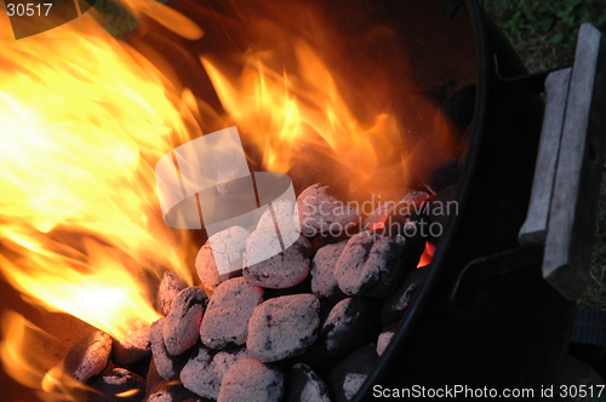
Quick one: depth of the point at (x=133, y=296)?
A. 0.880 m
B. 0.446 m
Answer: B. 0.446 m
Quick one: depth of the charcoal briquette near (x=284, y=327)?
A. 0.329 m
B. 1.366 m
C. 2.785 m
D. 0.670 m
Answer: A. 0.329 m
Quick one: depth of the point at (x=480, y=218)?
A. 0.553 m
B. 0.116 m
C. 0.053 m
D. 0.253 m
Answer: D. 0.253 m
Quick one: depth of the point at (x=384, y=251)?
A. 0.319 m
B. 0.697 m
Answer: A. 0.319 m
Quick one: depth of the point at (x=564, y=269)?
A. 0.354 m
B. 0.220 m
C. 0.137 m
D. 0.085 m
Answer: B. 0.220 m
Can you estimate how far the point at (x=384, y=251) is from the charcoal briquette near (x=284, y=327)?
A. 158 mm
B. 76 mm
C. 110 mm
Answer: B. 76 mm
